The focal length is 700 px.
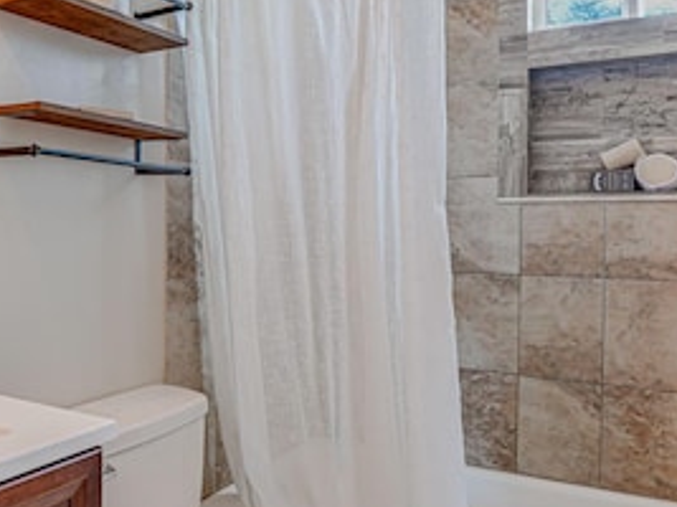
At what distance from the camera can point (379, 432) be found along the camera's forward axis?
1.72m

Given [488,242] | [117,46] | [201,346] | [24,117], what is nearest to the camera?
[24,117]

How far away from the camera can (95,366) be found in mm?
1670

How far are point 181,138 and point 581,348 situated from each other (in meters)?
1.41

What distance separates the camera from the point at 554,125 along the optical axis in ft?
8.04

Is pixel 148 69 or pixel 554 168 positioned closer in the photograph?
pixel 148 69

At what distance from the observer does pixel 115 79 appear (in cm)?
173

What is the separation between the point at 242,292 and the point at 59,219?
50 centimetres

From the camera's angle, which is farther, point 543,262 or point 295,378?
point 543,262

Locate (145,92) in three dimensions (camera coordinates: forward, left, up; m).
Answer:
(1.85, 0.53, 0.44)

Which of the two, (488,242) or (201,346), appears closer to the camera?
(201,346)

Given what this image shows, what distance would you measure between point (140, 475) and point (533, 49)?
1812mm

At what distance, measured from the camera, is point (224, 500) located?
76.1 inches

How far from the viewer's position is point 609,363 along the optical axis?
7.54ft

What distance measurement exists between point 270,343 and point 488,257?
0.94 meters

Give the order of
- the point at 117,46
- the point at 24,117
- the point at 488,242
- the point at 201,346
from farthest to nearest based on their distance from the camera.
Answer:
the point at 488,242, the point at 201,346, the point at 117,46, the point at 24,117

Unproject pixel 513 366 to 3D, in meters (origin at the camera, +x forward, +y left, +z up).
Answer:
(2.41, -0.55, -0.37)

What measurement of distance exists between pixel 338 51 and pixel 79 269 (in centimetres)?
82

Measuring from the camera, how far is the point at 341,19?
1694 mm

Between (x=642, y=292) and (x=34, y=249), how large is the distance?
69.2 inches

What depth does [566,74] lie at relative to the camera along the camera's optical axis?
7.97 feet

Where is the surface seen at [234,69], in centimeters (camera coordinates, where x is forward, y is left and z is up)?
(179, 28, 48)

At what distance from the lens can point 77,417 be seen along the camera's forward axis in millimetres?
1018
